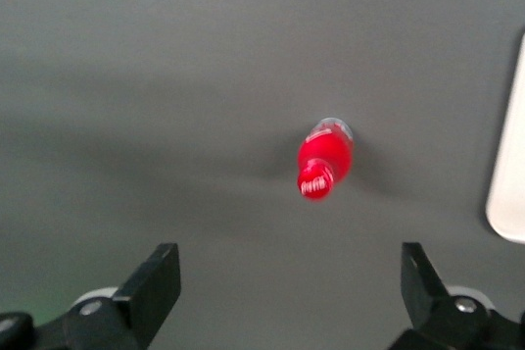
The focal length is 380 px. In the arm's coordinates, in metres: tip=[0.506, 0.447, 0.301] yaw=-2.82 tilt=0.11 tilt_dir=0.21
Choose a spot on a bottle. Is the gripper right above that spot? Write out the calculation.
Bottle: at (323, 158)
Where the gripper would land: (317, 167)
Error right in the image ≈ 0.003 m
Error up in the image ≈ 0.001 m
Image right, in the arm's axes = (cos(yaw), sin(yaw)) = (cos(-2.82), sin(-2.82)) = (-0.949, -0.316)
Image up, in the arm's axes = (-sin(yaw), cos(yaw)) = (0.316, -0.949)
Move = error right × image right + error up × image up = 0.003 × (-0.949, -0.316) + 0.001 × (0.316, -0.949) = (-0.003, -0.002) m
Target = tip + move = (0.506, 0.447) + (-0.003, -0.002) = (0.503, 0.445) m
Distance to move = √((-0.003)² + (-0.002)²) = 0.004 m
Lined up (within 0.02 m)? 0.004 < 0.02, so yes
